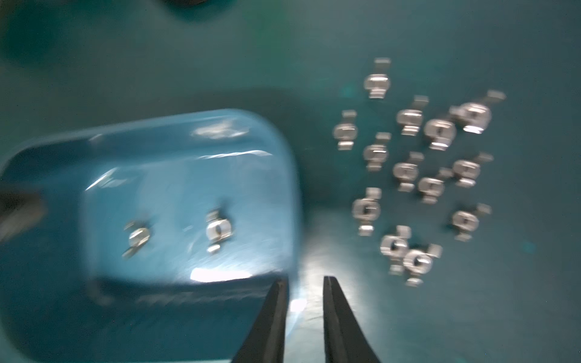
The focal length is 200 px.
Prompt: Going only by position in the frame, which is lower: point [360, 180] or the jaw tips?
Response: In the frame, the jaw tips appear lower than point [360, 180].

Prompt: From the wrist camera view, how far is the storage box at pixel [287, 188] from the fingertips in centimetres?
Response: Around 11.9 cm to the storage box at pixel [287, 188].

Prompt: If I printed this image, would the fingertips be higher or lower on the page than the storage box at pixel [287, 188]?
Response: In the image, the fingertips appear lower than the storage box at pixel [287, 188].

